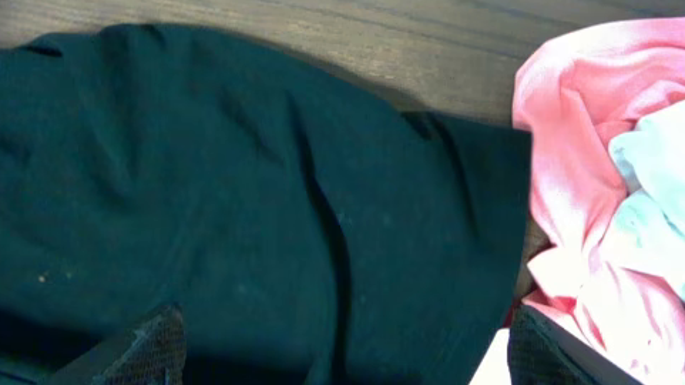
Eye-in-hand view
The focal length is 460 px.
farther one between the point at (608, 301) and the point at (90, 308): The point at (90, 308)
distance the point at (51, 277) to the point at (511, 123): 29.1 centimeters
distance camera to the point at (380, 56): 27.9 centimeters
